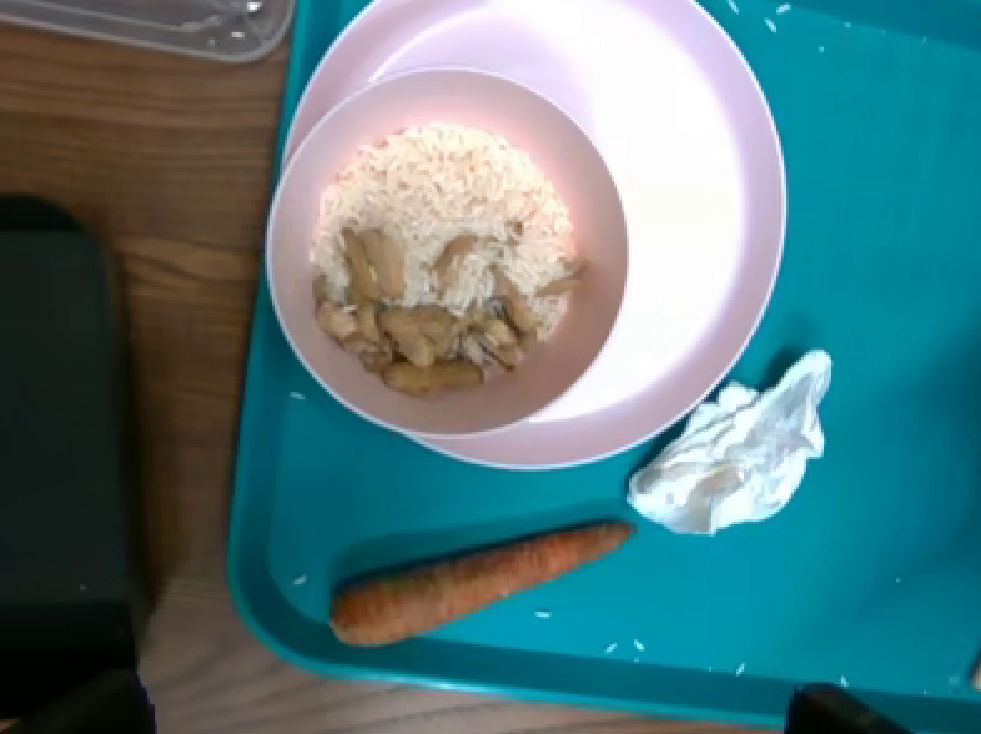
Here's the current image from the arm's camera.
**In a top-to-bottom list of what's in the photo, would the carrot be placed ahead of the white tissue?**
no

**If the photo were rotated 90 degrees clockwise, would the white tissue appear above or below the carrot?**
below

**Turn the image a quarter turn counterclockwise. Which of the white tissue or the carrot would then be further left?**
the white tissue

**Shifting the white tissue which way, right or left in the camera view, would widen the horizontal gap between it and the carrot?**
right

